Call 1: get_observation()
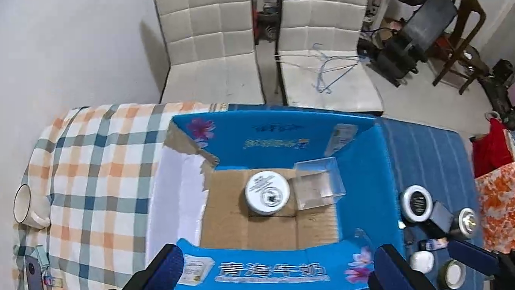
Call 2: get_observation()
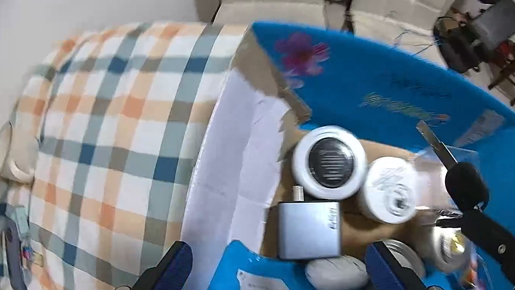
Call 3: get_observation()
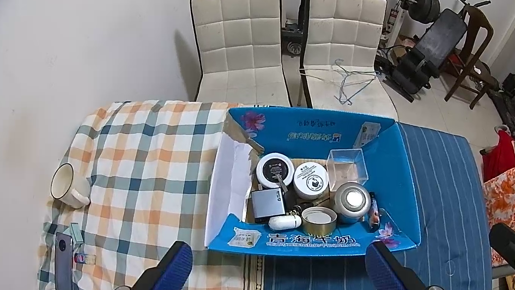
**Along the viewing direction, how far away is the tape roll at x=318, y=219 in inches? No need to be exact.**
About 16 inches

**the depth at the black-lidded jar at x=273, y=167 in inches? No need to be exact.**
About 17 inches

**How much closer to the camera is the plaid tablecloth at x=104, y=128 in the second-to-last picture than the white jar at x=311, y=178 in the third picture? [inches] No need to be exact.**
7 inches

